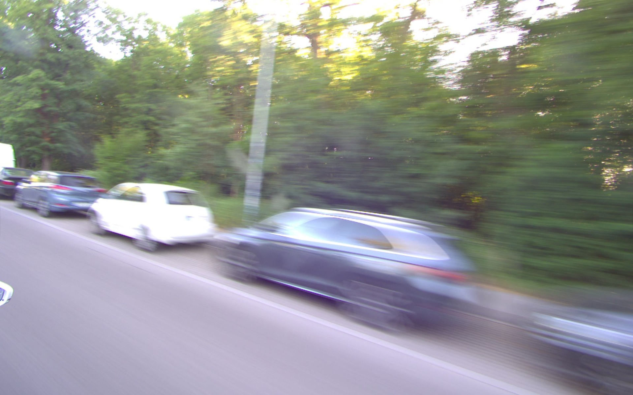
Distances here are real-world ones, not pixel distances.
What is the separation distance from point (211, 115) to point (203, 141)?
121 cm

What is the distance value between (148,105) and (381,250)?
28.5 metres

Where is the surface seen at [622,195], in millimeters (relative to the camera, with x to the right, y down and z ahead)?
(6597, -223, 7055)

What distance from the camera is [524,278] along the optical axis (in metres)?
7.69

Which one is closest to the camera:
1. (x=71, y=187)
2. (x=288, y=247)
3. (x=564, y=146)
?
(x=288, y=247)

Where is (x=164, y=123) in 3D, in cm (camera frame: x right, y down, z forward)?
(-1266, -654, 2678)

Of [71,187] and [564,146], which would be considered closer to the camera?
[564,146]

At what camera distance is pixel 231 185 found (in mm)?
24477

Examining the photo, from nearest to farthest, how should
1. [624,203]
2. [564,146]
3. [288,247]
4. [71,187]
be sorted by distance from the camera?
[288,247] → [624,203] → [564,146] → [71,187]

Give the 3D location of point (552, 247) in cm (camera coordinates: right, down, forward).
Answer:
(516, 87, 717)

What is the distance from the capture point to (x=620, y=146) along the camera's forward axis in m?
7.45

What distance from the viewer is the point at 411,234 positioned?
4379mm

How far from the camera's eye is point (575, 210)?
7116mm

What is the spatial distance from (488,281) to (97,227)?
33.2ft

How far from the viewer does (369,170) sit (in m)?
10.2

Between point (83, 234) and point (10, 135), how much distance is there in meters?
21.1

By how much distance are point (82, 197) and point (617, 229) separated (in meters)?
14.5

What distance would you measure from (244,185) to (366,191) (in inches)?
392

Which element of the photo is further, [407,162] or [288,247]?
[407,162]

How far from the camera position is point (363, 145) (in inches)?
388

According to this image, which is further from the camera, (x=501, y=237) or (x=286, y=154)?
(x=286, y=154)

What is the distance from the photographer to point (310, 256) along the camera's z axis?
4.92 m

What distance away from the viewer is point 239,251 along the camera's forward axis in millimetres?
5816
